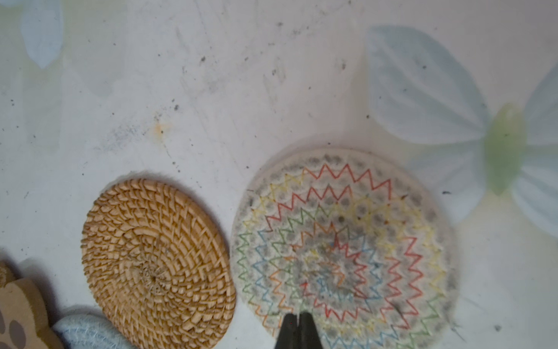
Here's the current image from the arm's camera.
the tan coaster at (157, 269) depth: 16.2 centimeters
the pale coaster at (342, 256) vs point (486, 192) nearer camera: point (486, 192)
distance from the tan coaster at (157, 269) to the pale coaster at (342, 256): 11.2 centimeters
